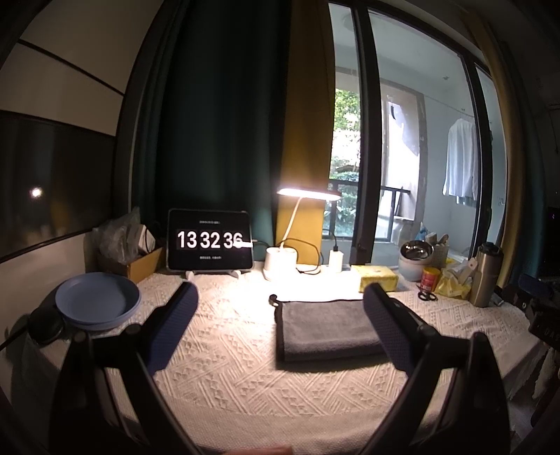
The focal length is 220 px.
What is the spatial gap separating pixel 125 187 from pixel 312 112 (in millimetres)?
592

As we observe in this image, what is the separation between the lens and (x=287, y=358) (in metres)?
0.272

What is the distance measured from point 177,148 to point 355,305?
659 mm

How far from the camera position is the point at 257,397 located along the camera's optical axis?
0.205 metres

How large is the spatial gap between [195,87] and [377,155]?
2.261ft

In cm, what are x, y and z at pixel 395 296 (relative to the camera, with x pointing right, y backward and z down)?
(31.7, -49.7, 19.0)

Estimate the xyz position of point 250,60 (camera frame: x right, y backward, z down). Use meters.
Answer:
(-0.085, -0.509, -0.507)

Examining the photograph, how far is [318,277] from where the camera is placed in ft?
2.066

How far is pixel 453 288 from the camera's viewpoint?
44.0cm

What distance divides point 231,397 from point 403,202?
275.1cm

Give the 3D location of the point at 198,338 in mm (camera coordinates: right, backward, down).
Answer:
(-132, -304, 187)

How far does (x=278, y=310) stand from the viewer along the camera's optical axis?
0.397 metres

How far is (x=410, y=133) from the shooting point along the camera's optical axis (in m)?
2.117

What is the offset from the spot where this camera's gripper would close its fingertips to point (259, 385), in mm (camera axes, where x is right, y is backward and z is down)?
(-24, -95, 176)

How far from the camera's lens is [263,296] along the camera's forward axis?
0.483 m

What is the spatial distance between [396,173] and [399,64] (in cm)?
147.8

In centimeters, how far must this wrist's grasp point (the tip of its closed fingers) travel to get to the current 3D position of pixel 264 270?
50.4

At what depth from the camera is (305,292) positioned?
0.528 m

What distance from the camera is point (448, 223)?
2.052m

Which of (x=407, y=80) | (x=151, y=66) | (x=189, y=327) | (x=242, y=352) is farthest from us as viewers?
(x=407, y=80)

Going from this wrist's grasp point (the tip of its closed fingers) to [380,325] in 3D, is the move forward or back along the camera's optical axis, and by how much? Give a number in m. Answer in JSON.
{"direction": "back", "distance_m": 0.047}

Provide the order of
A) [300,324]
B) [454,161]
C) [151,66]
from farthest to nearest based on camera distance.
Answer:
1. [454,161]
2. [151,66]
3. [300,324]

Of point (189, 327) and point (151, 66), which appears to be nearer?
point (189, 327)

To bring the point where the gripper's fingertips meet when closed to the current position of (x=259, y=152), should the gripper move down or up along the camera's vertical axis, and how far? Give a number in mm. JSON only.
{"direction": "up", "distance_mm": 245}

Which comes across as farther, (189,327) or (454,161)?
(454,161)

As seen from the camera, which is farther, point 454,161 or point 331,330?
point 454,161

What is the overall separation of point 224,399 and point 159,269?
0.446 meters
